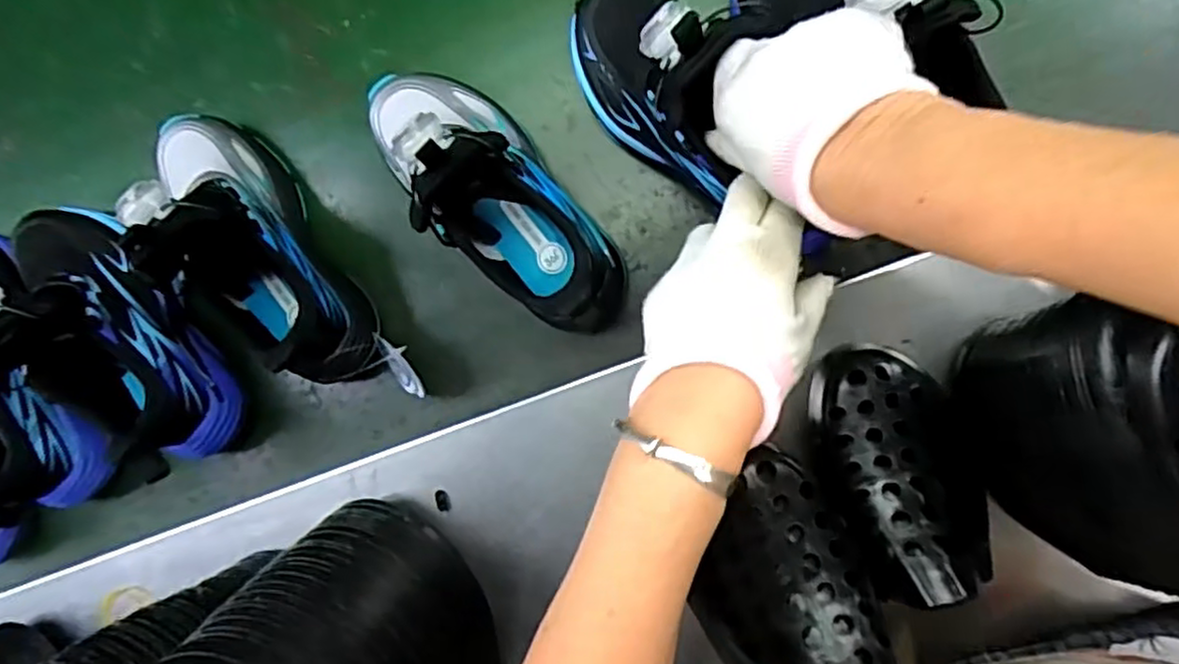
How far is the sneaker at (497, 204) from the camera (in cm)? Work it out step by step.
Edges: (385, 75), (593, 333)
Physical size parallel to the image plane ≈ 20.5 cm
Apparent size = sqrt((593 - 385)^2 + (333 - 75)^2) = 331 px
Focal length ≈ 710 px
Depth = focal length * physical size / apparent size = 710 * 20.5 / 331 = 44.0 cm
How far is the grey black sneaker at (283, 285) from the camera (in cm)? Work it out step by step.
Edges: (158, 128), (422, 397)
Physical size parallel to the image plane ≈ 23.8 cm
Apparent size = sqrt((422 - 158)^2 + (397 - 128)^2) = 377 px
Depth = focal length * physical size / apparent size = 710 * 23.8 / 377 = 44.8 cm
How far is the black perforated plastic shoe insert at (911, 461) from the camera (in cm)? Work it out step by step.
Edges: (845, 346), (950, 607)
Physical size parallel to the image plane ≈ 14.0 cm
Apparent size = sqrt((950 - 845)^2 + (607 - 346)^2) = 281 px
Depth = focal length * physical size / apparent size = 710 * 14.0 / 281 = 35.4 cm
